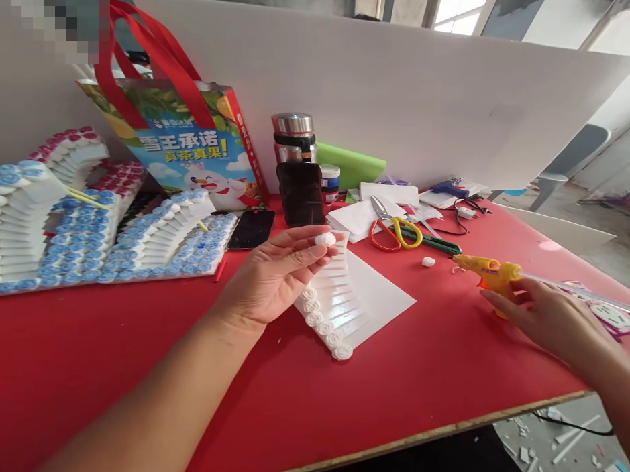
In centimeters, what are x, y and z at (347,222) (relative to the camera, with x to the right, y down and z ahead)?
(6.8, -3.8, 42.7)

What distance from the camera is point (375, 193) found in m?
0.500

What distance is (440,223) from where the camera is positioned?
1.462ft

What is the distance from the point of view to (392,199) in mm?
479

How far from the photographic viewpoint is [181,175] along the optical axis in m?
0.425

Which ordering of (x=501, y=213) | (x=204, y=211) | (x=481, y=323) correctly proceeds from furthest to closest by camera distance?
(x=501, y=213)
(x=204, y=211)
(x=481, y=323)

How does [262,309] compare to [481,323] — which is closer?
[262,309]

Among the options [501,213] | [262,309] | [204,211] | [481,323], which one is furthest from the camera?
[501,213]

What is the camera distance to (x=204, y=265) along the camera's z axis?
1.180ft

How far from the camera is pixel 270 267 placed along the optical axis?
0.197 m

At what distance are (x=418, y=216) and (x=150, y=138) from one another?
51.5 centimetres

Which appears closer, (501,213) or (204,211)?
(204,211)

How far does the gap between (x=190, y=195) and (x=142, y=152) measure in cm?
10.4

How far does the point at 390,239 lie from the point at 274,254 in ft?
0.831

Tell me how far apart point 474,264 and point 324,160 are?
0.431m

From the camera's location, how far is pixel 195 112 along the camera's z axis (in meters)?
0.332

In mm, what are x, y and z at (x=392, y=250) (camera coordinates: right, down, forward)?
(151, 36, 382)

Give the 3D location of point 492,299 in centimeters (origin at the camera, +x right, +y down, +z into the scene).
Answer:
(23.1, 11.0, 23.5)

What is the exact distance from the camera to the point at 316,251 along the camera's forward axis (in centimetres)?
20.5

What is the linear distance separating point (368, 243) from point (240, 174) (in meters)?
0.301

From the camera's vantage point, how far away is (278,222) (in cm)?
47.2

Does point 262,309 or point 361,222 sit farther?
point 361,222

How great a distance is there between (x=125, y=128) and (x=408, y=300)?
53.0 cm
